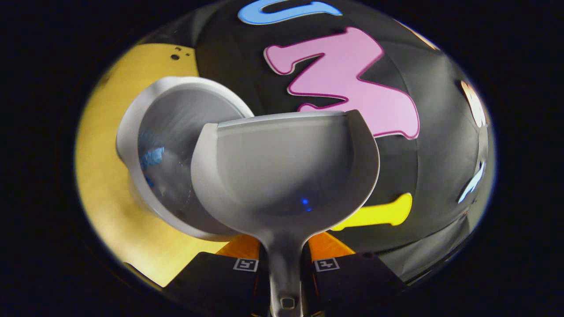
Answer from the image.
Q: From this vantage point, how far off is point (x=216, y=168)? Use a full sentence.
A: Along the camera's viewing axis, point (x=216, y=168) is 169 mm out.
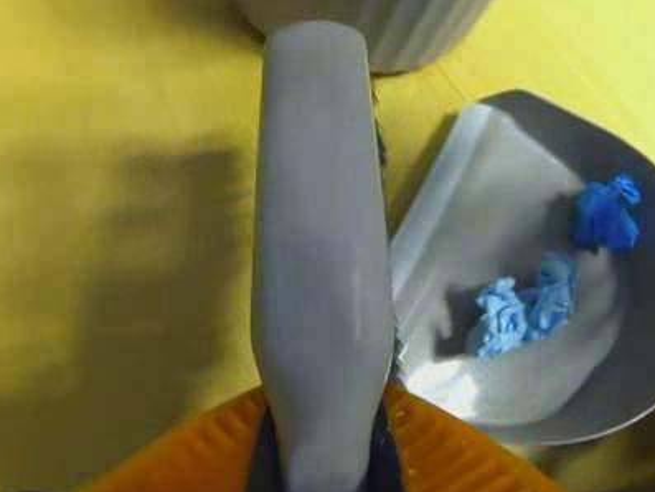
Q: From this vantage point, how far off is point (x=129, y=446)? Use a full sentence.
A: Along the camera's viewing axis, point (x=129, y=446) is 197 mm out.
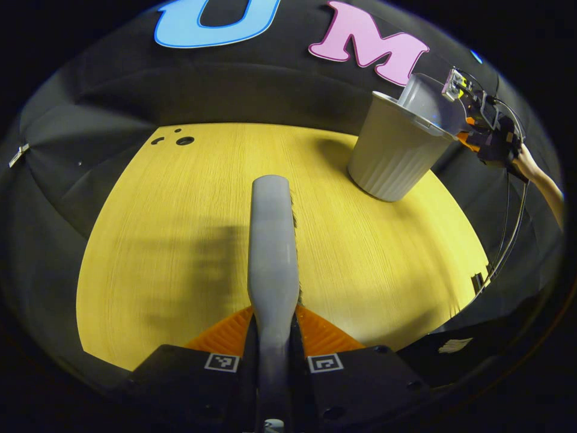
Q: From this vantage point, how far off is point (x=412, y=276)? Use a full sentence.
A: Along the camera's viewing axis, point (x=412, y=276) is 321 mm out.
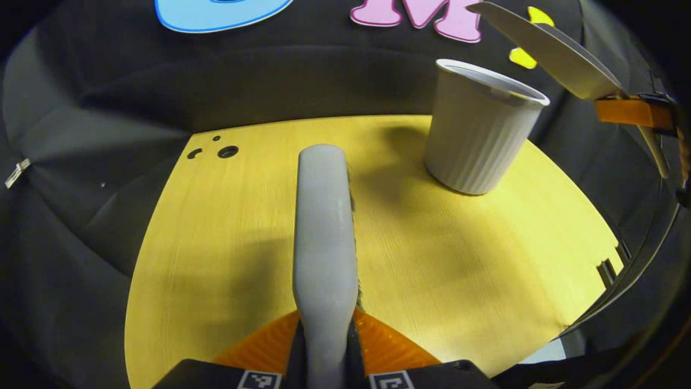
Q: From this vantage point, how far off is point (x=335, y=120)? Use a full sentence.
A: Along the camera's viewing axis, point (x=335, y=120) is 680 mm out.
